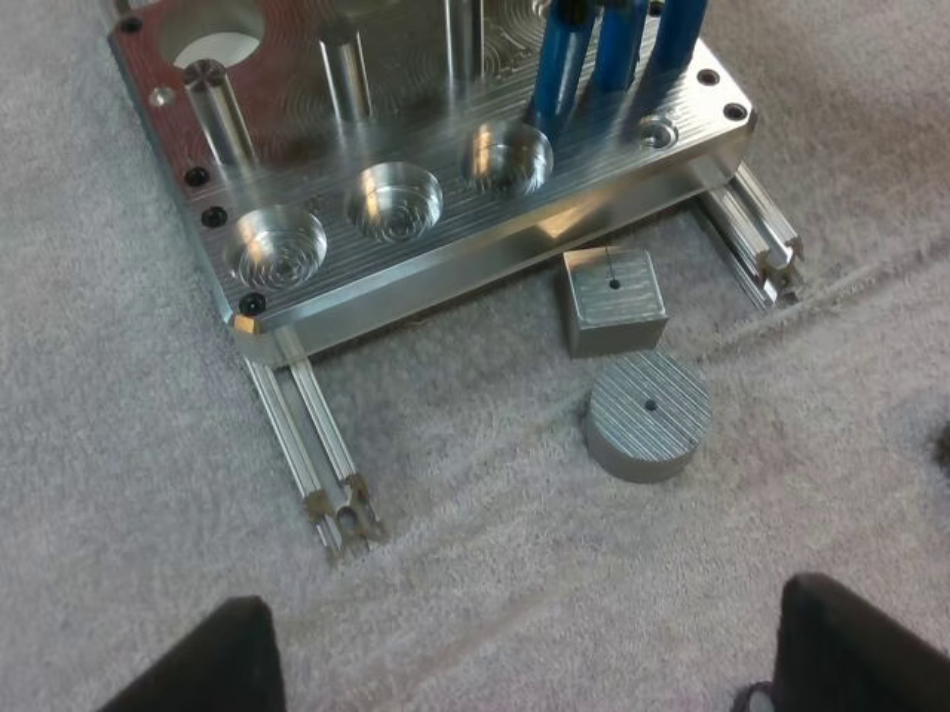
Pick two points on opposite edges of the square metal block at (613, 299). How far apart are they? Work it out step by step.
Real size: about 4.3 cm
Opposite edges: (561, 306), (660, 293)
Size in pixels = sqrt((660 - 561)^2 + (306 - 293)^2) = 100 px
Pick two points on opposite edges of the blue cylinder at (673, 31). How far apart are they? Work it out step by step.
Real size: about 1.8 cm
Opposite edges: (660, 28), (699, 38)
Size in pixels = sqrt((699 - 660)^2 + (38 - 28)^2) = 40 px
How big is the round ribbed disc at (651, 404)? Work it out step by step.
Real size: about 5.5 cm
Opposite edges: (614, 475), (675, 360)
Size in pixels = sqrt((675 - 614)^2 + (475 - 360)^2) = 130 px
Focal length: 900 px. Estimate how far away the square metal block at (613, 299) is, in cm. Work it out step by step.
Distance from the camera = focal length * real size / size in pixels = 900 * 4.3 / 100 = 38.7 cm
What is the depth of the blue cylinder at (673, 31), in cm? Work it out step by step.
Distance from the camera = focal length * real size / size in pixels = 900 * 1.8 / 40 = 40.5 cm
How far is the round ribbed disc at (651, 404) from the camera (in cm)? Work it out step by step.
Distance from the camera = focal length * real size / size in pixels = 900 * 5.5 / 130 = 38.1 cm
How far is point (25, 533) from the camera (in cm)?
37.3
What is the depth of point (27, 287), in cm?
42.3
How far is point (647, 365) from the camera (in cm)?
37.7
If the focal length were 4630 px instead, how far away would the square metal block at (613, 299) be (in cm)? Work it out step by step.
Distance from the camera = focal length * real size / size in pixels = 4630 * 4.3 / 100 = 199.1 cm
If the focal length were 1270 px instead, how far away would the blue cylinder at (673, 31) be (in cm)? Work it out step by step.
Distance from the camera = focal length * real size / size in pixels = 1270 * 1.8 / 40 = 57.1 cm
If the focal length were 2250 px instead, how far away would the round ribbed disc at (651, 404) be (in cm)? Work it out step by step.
Distance from the camera = focal length * real size / size in pixels = 2250 * 5.5 / 130 = 95.2 cm
